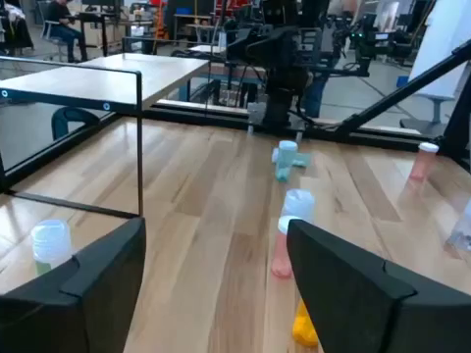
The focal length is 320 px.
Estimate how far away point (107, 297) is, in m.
0.069
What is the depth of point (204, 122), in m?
0.751
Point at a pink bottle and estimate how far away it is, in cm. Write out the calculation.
Position in the image: (429, 148)
Opposite edges: (418, 179), (430, 143)
Size in the image = sqrt((430 - 418)^2 + (179 - 143)^2) = 38 px
Real size ≈ 6.5 cm
Distance from the camera = focal length * real size / size in the image = 320 * 6.5 / 38 = 54.7 cm
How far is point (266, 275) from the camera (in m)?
0.329
